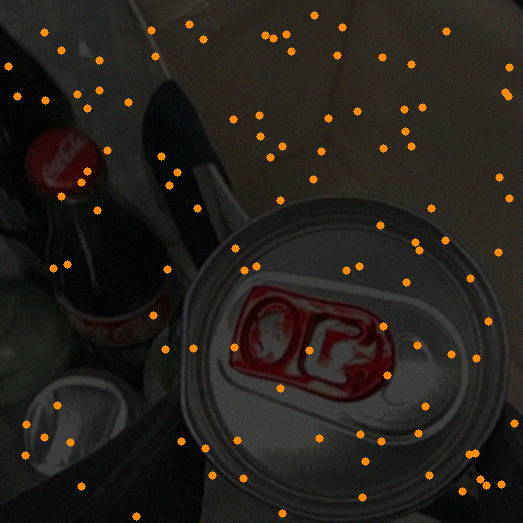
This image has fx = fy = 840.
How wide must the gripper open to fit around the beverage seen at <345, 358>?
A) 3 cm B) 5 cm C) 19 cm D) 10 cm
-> B) 5 cm
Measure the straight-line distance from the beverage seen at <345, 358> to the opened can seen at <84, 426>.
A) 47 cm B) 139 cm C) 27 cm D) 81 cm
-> C) 27 cm
